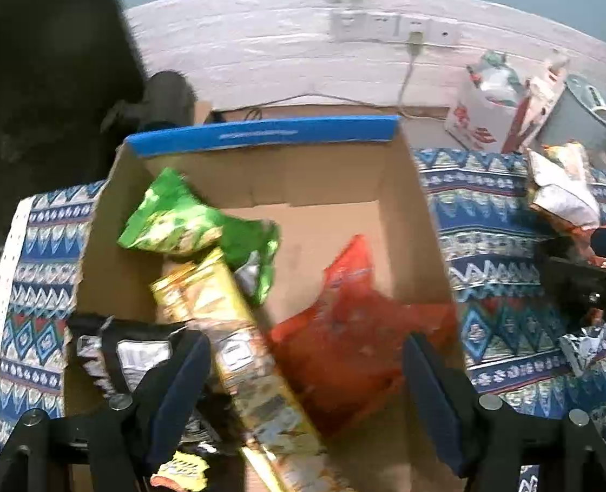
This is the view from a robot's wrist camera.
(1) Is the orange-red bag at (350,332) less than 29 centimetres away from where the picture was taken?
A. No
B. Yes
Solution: B
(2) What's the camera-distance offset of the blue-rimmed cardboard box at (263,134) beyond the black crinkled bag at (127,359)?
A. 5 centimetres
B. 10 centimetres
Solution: B
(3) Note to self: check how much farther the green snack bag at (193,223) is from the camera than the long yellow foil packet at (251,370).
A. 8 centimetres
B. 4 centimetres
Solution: B
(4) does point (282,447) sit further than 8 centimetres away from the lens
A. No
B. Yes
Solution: B
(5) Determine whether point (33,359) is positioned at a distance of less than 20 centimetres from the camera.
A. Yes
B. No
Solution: B
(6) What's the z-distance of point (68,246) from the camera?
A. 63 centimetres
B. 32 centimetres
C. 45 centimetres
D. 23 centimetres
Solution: B
